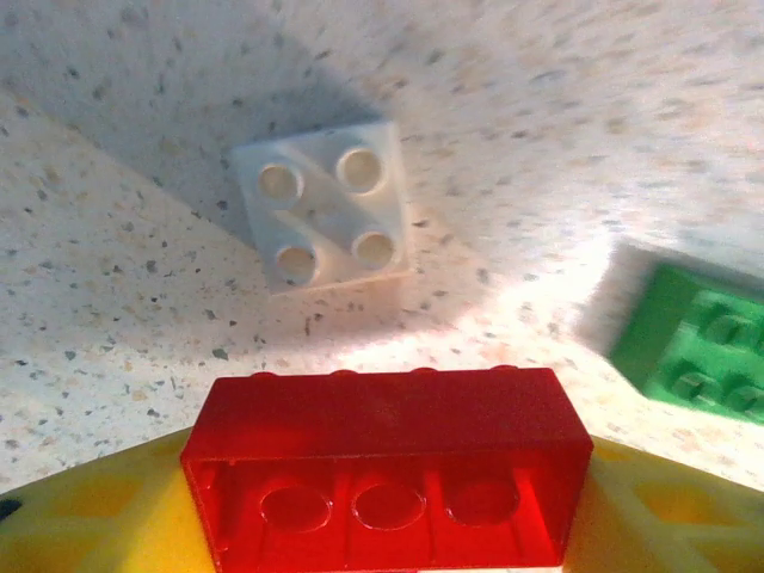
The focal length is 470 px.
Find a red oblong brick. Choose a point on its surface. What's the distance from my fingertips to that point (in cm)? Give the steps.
Where the fingertips would meet: pixel (388, 456), depth ≈ 9.3 cm
Red oblong brick: pixel (388, 472), depth ≈ 7.6 cm
Forward = object depth - fingertip depth = 7.6 - 9.3 = -1.7 cm
Right of the fingertips ≈ 0.0 cm
Down from the fingertips ≈ -0.4 cm
Total distance = √(forward² + right² + down²) = √((-1.7)² + 0.0² + (-0.4)²) = 1.7 cm
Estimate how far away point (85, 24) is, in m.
0.094
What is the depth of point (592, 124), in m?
0.109
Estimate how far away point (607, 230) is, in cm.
11.9
